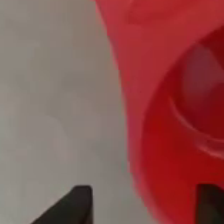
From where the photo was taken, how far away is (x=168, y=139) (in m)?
0.144

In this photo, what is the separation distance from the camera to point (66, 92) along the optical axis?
15.4 cm

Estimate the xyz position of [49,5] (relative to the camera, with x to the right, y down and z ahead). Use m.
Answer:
(-0.019, -0.033, 0.141)

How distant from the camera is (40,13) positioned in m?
0.142

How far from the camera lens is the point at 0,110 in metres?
0.158

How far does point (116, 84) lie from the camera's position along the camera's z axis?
0.152m

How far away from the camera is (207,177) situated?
144 mm

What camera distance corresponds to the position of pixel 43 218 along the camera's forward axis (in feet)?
0.274

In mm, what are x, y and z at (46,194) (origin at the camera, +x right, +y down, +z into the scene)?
(-25, 31, 173)

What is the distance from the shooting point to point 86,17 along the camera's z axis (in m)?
0.142

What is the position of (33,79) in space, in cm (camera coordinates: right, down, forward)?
(-2.6, -1.1, 15.2)

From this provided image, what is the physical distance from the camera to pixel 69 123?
15.9 cm
